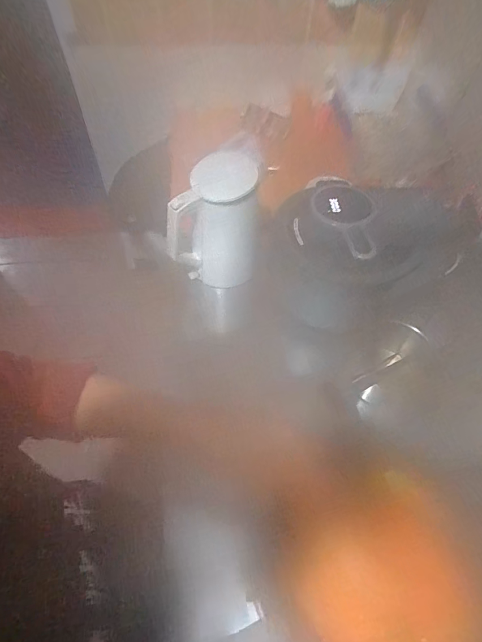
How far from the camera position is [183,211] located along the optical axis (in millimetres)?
656

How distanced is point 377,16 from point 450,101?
1.107 feet

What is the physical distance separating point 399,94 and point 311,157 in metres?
0.343

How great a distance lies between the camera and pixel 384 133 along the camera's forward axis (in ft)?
3.887

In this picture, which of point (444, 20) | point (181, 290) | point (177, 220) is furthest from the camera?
point (444, 20)

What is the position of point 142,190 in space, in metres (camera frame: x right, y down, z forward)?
(-0.155, -0.207, 0.577)

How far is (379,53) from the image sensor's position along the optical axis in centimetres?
114.5

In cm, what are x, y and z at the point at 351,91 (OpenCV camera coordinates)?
(35.2, -73.1, 116.0)

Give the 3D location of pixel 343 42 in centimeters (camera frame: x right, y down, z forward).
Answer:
(31.1, -84.4, 110.6)

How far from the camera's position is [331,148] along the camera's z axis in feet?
3.909

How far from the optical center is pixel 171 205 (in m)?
0.637

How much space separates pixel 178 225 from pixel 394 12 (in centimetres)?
99.1

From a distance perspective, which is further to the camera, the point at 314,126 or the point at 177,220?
the point at 314,126

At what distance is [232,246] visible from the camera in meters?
0.767

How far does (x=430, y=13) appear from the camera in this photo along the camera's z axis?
1.078 meters

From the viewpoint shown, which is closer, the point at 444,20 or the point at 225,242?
the point at 225,242

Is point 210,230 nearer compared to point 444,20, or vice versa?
point 210,230

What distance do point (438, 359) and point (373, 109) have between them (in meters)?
0.898

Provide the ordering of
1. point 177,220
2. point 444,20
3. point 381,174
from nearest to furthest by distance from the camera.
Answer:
point 177,220
point 381,174
point 444,20

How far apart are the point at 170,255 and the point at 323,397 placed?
422mm

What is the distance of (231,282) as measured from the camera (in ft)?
2.768

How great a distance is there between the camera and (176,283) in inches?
32.57

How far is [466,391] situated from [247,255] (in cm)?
50.2
